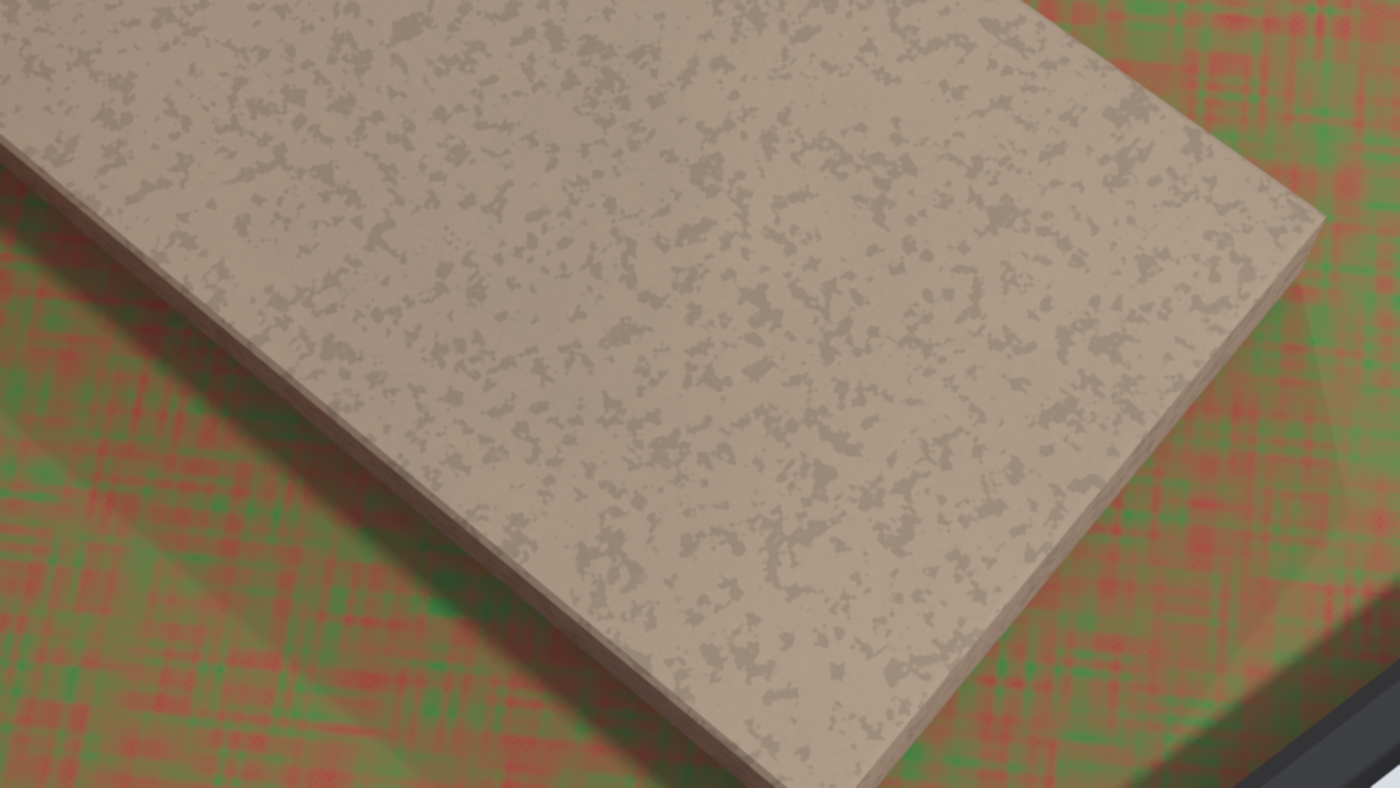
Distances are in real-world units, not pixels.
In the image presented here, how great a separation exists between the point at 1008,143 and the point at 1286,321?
45 mm

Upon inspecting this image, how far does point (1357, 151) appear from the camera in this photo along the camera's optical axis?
1.059 feet

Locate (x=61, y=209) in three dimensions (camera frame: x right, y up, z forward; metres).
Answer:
(-0.084, 0.024, 0.325)

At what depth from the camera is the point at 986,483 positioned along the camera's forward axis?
29.0 cm

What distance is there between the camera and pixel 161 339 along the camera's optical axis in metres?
0.324

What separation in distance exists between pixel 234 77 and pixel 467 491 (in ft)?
0.208

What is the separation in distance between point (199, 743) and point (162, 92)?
8.2cm

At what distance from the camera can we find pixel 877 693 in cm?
28.3

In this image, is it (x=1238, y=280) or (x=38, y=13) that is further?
(x=38, y=13)

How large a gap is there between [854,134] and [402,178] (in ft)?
0.185

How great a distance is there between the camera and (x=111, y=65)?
314mm

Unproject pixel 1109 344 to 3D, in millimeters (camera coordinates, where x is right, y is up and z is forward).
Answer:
(49, 6, 295)

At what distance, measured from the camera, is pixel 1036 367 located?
0.965 ft

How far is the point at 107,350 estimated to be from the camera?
32.4 cm

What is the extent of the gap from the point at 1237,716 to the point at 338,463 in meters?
0.117

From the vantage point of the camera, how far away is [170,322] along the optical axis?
324 mm

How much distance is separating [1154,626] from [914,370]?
45 mm

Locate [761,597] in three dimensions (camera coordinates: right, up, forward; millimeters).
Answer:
(7, -24, 287)

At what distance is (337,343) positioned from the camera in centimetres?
30.0

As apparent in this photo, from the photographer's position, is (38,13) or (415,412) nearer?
(415,412)
